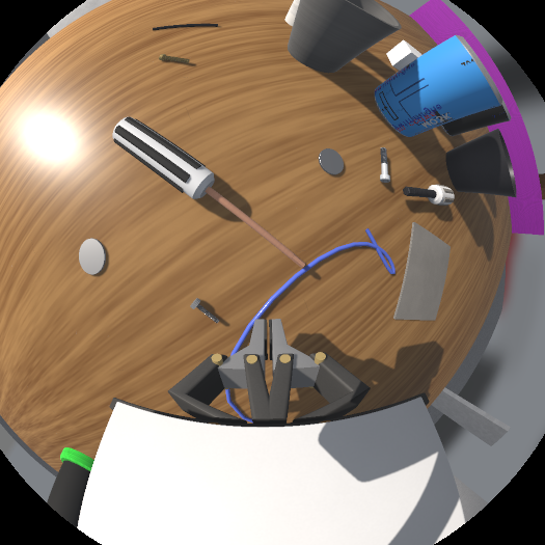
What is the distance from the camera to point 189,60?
3.27 inches

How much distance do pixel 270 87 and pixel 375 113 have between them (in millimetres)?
106

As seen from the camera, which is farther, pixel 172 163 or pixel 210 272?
pixel 210 272

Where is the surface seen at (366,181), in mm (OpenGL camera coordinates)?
(77, 73, -139)

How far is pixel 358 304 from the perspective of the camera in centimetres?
15.2

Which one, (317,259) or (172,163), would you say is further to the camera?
(317,259)

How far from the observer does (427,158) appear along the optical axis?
0.160 meters

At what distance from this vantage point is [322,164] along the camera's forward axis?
0.410 ft

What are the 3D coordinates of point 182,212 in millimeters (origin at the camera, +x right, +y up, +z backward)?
(-54, 36, -108)

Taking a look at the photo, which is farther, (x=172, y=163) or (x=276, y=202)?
(x=276, y=202)

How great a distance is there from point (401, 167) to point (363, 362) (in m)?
0.192

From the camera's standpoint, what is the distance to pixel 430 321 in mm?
193

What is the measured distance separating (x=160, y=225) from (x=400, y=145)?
0.224 metres

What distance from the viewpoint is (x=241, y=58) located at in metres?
0.095

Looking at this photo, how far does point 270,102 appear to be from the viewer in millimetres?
110

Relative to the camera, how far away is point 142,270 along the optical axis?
106 millimetres

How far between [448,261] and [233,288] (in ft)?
0.867
